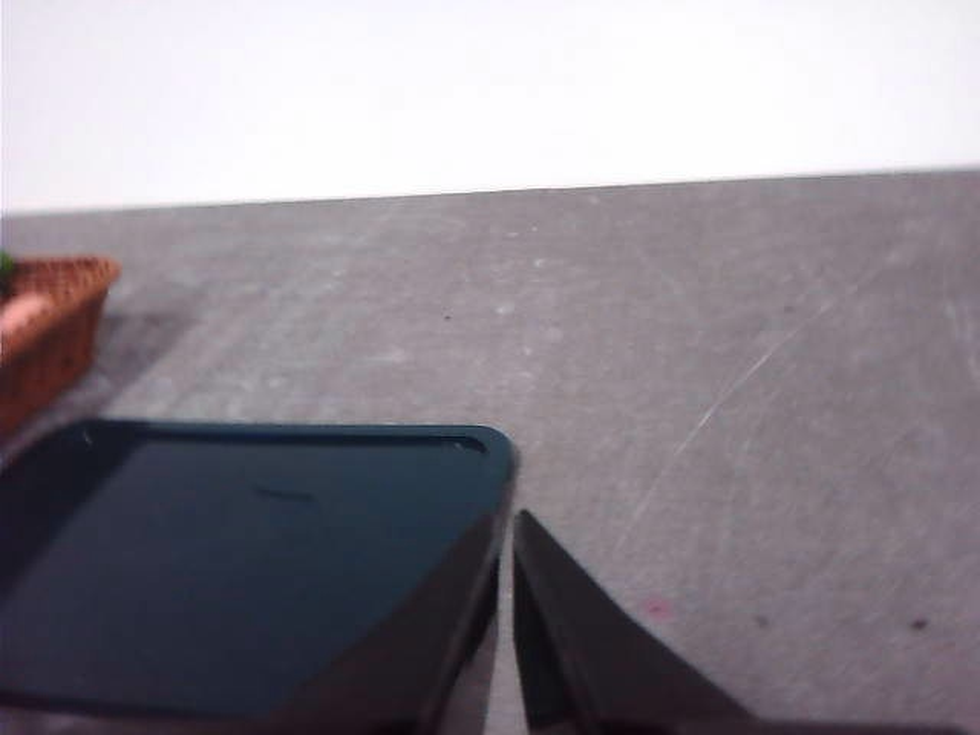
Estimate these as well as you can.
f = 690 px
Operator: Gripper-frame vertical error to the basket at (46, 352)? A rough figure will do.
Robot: down: 7 cm
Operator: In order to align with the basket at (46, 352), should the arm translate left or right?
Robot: left
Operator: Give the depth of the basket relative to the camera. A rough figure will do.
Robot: 41 cm
